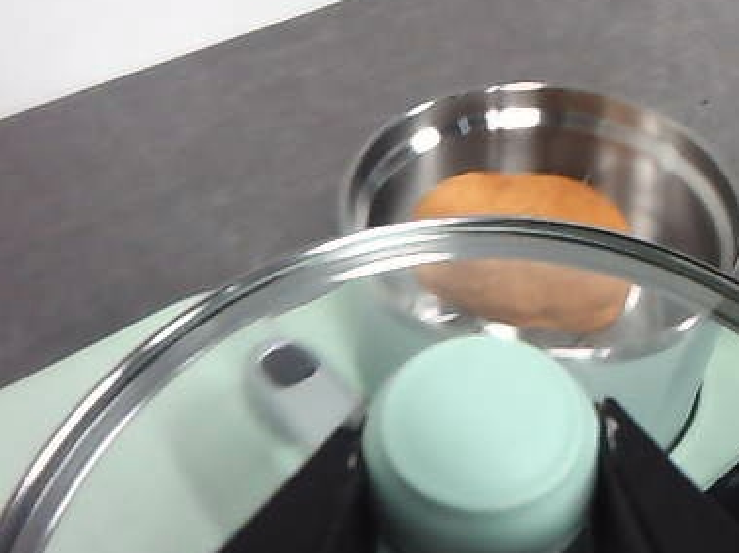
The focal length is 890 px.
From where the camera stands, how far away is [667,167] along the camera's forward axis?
369 mm

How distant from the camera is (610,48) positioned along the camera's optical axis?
2.198 ft

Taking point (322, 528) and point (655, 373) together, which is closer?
point (322, 528)

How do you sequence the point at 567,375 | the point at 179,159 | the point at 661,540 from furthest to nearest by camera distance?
the point at 179,159 > the point at 567,375 > the point at 661,540

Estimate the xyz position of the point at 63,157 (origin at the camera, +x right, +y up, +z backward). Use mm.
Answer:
(-196, 78, -604)

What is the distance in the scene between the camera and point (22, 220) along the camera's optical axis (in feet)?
1.843

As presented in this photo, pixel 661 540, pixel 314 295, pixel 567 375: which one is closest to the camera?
pixel 661 540

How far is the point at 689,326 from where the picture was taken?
305 millimetres

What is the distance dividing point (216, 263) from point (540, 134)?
0.713 feet

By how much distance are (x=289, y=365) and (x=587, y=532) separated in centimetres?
20.2

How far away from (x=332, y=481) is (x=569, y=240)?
109mm

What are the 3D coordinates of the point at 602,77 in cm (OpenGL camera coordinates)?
(17.3, 14.8, -64.2)

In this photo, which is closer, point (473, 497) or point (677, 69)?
point (473, 497)

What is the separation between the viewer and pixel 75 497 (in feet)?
0.525

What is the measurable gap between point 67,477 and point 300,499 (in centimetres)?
7.5

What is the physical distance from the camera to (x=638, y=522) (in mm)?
90

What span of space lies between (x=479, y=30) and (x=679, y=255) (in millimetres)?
549

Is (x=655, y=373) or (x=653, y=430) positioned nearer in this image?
(x=655, y=373)

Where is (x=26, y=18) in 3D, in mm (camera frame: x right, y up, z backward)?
(-223, 170, -611)

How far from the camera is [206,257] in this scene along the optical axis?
529mm

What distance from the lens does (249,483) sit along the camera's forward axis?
0.981 ft

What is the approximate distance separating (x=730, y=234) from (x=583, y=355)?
0.086 metres

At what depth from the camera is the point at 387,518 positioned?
11.0cm
